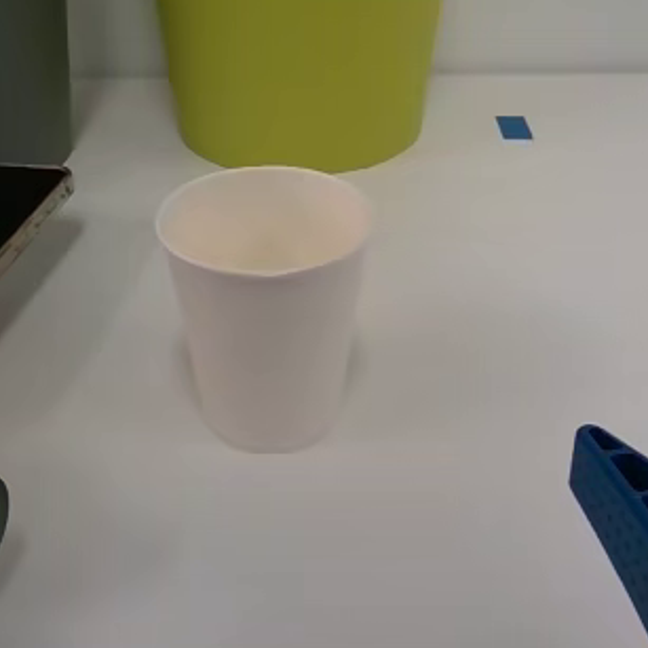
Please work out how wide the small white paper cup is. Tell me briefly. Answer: 5.7 cm wide.
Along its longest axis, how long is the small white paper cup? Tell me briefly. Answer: 10.2 cm.
